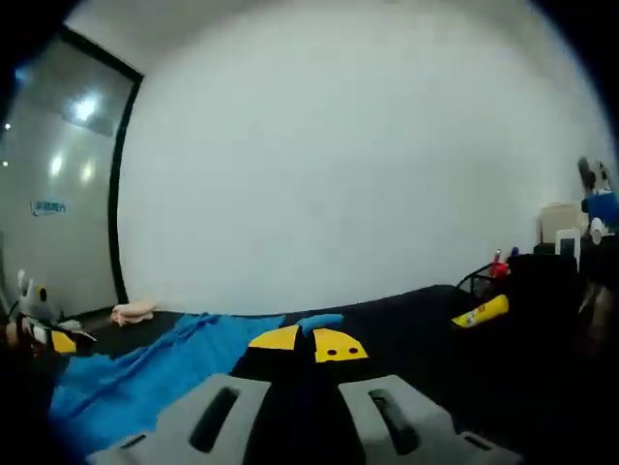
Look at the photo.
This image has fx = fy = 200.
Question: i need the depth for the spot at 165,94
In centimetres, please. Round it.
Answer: 70 centimetres

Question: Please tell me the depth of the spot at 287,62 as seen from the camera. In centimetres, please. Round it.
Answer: 60 centimetres

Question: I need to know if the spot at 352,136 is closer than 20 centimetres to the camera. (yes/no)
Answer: no

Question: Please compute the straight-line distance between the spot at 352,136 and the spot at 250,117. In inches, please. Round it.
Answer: 14 inches

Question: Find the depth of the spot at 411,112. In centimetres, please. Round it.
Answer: 52 centimetres

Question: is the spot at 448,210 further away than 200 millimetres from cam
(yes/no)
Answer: yes

